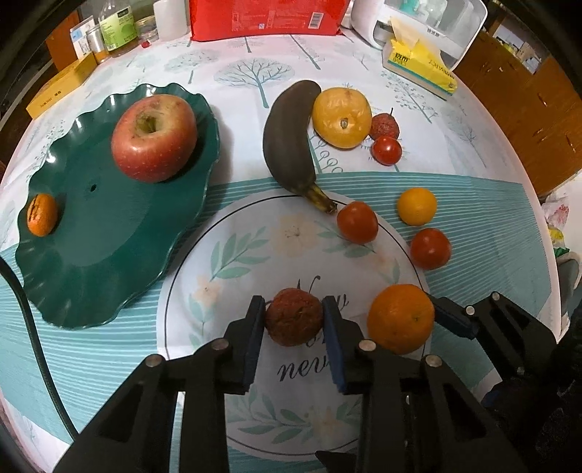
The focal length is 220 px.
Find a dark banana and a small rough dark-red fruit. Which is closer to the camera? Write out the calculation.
Dark banana: pixel (291, 138), depth ≈ 14.7 cm
Small rough dark-red fruit: pixel (294, 316), depth ≈ 10.4 cm
Depths: 10.4 < 14.7
Closer to the camera: small rough dark-red fruit
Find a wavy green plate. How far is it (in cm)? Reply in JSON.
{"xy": [108, 254], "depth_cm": 12.7}
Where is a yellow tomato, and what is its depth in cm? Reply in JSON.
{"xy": [417, 205], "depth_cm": 14.9}
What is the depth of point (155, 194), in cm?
14.5
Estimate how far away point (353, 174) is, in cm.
17.8
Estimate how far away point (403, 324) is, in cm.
10.8
